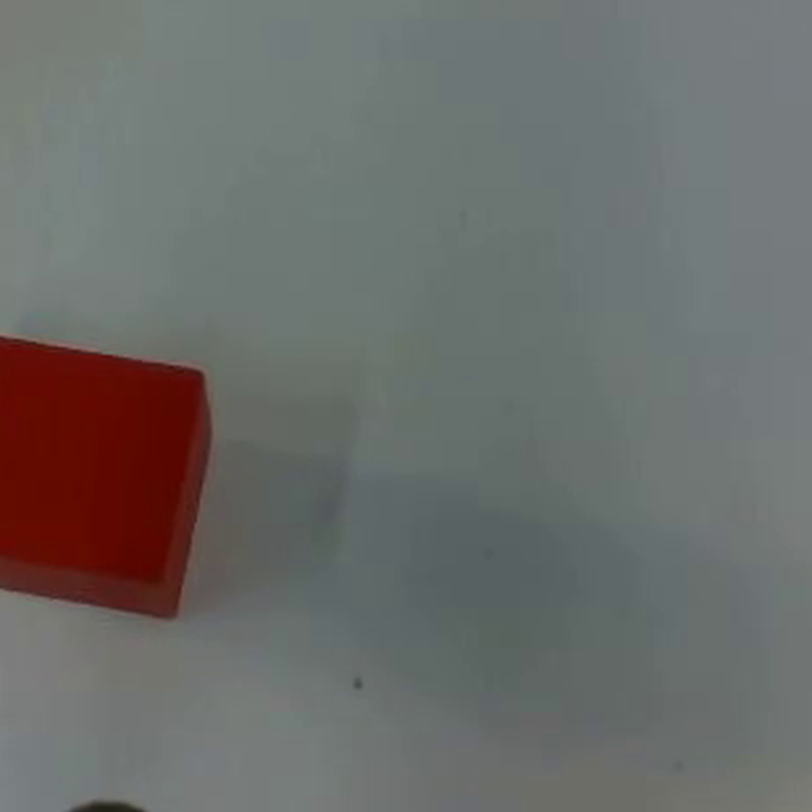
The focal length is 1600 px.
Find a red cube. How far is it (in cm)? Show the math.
Pixel: (77, 490)
Edge pixels: (56, 598), (100, 354)
Span in pixels = √((100 − 56)² + (598 − 354)²) = 248 px
Real span ≈ 5.7 cm
Distance = focal length × real span / span in pixels = 1600 × 5.7 / 248 = 36.8 cm
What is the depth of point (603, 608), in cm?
37.4
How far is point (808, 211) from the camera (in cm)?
40.1
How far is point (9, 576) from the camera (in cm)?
36.0
